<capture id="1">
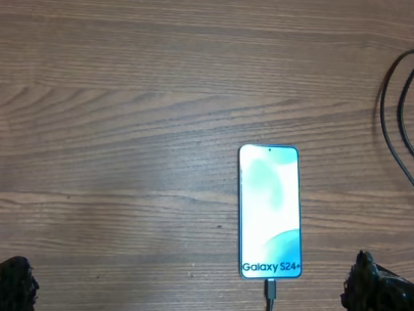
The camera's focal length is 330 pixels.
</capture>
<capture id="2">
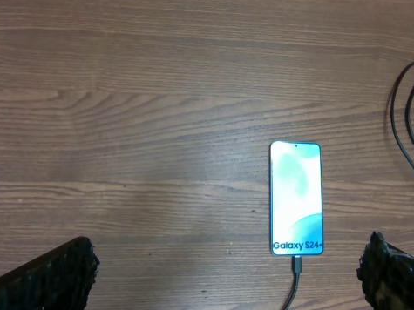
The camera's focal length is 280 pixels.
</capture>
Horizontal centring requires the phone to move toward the left.
